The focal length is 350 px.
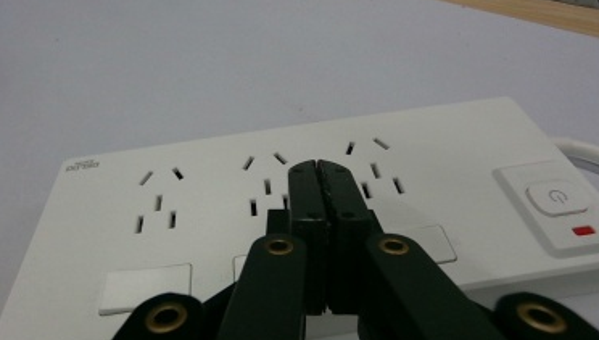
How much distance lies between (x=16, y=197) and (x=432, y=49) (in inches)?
10.34

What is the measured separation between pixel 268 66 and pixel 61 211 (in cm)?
15.2

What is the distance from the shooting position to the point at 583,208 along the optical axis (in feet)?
0.40

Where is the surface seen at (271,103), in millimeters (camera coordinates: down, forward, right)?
(-40, 211, -17)

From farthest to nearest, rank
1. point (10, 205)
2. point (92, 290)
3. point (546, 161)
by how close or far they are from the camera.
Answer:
point (10, 205) → point (546, 161) → point (92, 290)

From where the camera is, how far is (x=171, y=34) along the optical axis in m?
0.28

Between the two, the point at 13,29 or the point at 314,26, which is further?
the point at 13,29

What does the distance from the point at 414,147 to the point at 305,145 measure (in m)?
0.05

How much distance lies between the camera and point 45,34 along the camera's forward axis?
289 millimetres

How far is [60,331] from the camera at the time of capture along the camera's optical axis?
105 millimetres

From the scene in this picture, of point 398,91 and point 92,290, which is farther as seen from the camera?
point 398,91

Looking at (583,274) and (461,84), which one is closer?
(583,274)

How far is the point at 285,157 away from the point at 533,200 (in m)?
0.09

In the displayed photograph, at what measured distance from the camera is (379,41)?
0.25 meters

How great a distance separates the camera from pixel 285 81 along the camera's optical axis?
22.5 cm

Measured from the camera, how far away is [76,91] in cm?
23.1

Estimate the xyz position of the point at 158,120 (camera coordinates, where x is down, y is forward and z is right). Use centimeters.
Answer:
(-3.0, 20.6, -8.5)

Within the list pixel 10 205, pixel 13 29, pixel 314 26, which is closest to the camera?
pixel 10 205

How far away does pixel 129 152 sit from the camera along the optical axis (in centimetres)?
15.5

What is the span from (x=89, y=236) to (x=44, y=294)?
23 millimetres

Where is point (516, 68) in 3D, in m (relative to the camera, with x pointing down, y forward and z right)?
(-0.063, 0.222, 0.135)

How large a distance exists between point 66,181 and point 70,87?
4.85 inches

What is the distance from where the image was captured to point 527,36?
245mm
